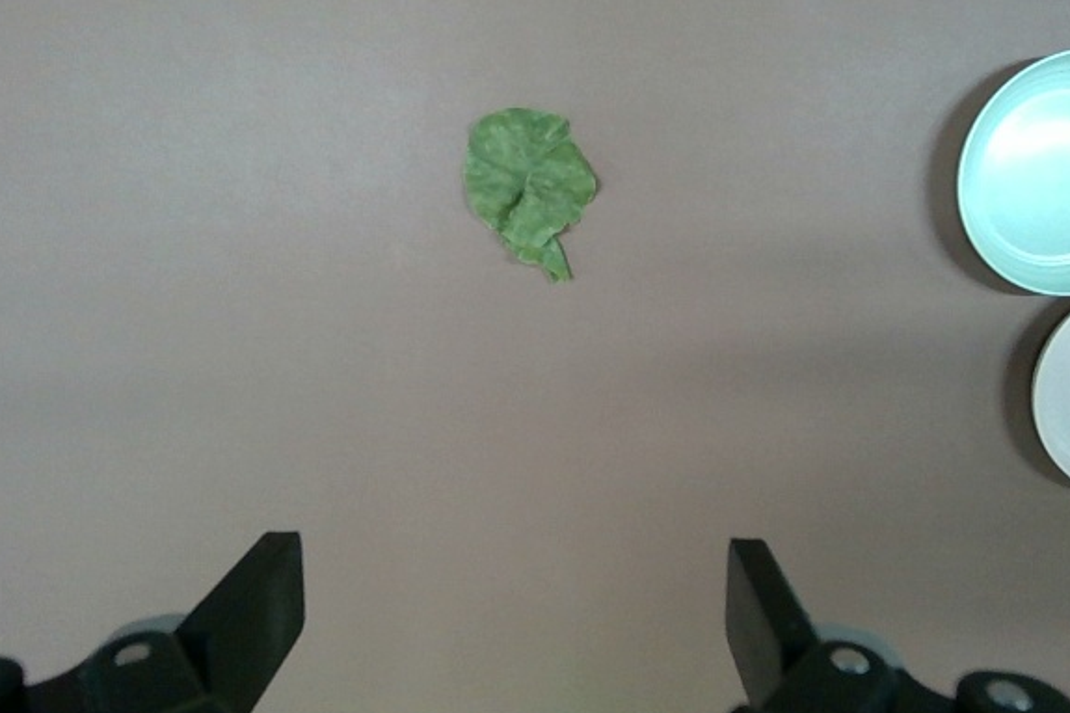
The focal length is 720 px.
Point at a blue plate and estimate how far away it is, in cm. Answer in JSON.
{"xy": [1054, 174], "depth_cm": 60.2}
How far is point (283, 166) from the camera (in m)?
0.601
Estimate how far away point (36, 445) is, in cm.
63.9
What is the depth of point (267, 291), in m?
0.617
